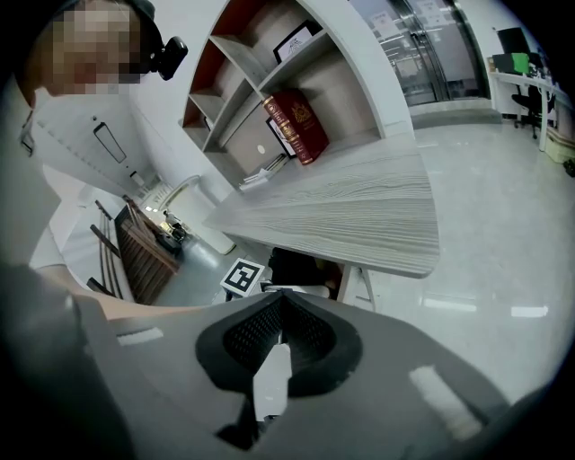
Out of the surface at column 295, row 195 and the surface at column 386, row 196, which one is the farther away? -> surface at column 295, row 195
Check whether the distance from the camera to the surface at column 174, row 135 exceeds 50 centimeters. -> yes
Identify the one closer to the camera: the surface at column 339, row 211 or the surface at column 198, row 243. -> surface at column 339, row 211
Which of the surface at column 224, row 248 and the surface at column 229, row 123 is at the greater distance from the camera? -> surface at column 224, row 248
